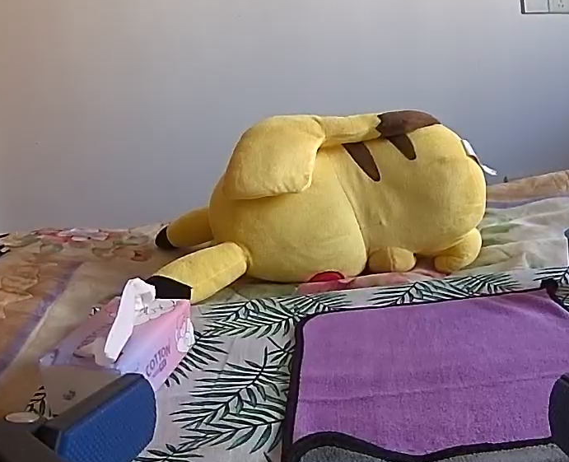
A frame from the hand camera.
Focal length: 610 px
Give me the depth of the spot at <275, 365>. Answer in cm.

Roughly 57.6 centimetres from the viewpoint.

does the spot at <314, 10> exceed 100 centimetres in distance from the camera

yes

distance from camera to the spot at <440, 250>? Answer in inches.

I'd estimate 32.9 inches.

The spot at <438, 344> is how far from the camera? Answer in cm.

Looks like 56.1 centimetres.

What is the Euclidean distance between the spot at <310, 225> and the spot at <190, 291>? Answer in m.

Approximately 0.178 metres.

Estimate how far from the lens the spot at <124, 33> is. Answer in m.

Maybe 1.777 metres.

